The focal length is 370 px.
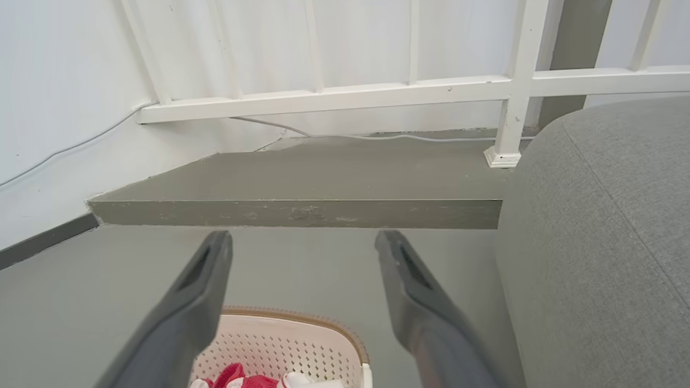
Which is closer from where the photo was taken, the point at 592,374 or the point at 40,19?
the point at 592,374

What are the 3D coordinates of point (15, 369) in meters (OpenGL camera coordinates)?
(-0.572, -0.308, -0.544)

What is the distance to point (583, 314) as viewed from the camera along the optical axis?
30.5 centimetres

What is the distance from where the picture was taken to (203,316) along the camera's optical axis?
0.078 metres

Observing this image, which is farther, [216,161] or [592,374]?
[216,161]

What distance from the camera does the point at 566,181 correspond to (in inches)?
15.25

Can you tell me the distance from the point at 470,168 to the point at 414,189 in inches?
5.55

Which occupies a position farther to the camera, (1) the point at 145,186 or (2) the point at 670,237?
(1) the point at 145,186

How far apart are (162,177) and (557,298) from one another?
0.895 meters

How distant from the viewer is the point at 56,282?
0.719 meters

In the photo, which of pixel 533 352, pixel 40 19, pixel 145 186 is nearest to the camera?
pixel 533 352

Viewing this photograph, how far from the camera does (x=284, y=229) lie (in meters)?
0.813

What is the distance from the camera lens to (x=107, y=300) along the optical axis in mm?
669

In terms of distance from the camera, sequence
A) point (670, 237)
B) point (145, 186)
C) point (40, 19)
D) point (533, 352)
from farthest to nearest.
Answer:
point (145, 186)
point (40, 19)
point (533, 352)
point (670, 237)

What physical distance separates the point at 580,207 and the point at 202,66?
33.68 inches

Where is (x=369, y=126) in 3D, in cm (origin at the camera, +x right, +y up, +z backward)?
(6.6, 18.2, -101.6)

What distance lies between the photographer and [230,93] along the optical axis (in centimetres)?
88.1

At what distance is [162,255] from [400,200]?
527 millimetres

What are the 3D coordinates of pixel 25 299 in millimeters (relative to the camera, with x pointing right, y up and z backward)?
(-682, -225, -683)

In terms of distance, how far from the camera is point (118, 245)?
810 mm

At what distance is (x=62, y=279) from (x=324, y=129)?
742mm

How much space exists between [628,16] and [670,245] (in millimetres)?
754

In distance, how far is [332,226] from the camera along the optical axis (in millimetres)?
801
